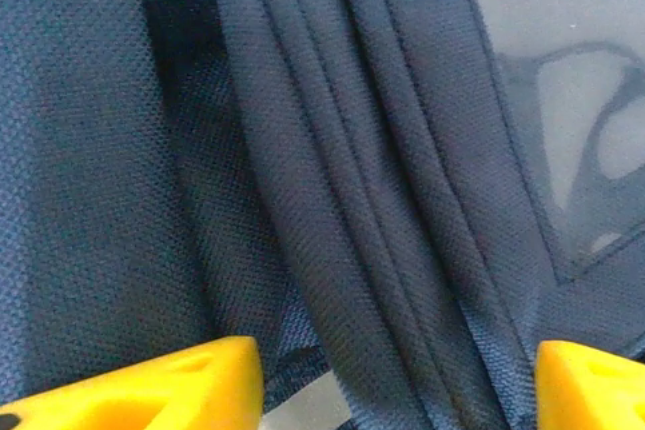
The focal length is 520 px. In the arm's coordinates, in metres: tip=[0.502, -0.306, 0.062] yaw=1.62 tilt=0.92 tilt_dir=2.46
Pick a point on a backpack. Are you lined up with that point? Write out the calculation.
Backpack: pixel (402, 136)
Going straight down, the gripper lands at: (387, 365)
Gap right in the picture ≈ 0.005 m
Gap up in the picture ≈ 0.045 m
Picture right, in the arm's axes = (cos(yaw), sin(yaw)) = (cos(1.62), sin(1.62)) = (-0.049, 0.999)
Picture up, in the arm's axes = (-sin(yaw), cos(yaw)) = (-0.999, -0.049)
Move = gap right × picture right + gap up × picture up = 0.005 × (-0.049, 0.999) + 0.045 × (-0.999, -0.049) = (-0.045, 0.003) m
New position = tip + move = (0.502, -0.306) + (-0.045, 0.003) = (0.457, -0.303) m
Length of the move = √((-0.045)² + 0.003²) = 0.045 m
Lined up (within 0.02 m)? 0.045 ≥ 0.02, so no
